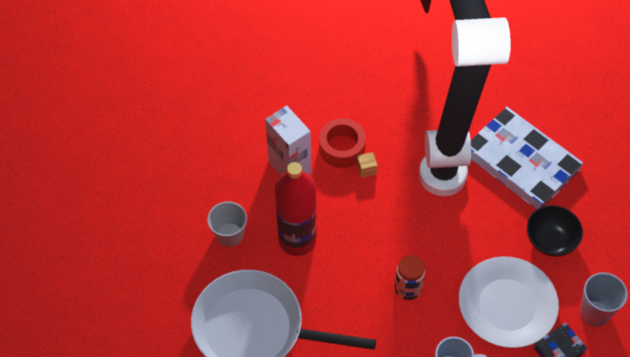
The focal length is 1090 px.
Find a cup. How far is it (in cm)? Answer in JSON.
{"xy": [602, 298], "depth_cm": 242.4}
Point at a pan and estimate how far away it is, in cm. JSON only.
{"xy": [254, 318], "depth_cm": 242.3}
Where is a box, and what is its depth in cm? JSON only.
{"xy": [287, 141], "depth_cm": 245.2}
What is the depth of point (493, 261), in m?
2.475
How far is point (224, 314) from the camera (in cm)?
242.8
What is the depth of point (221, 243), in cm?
251.5
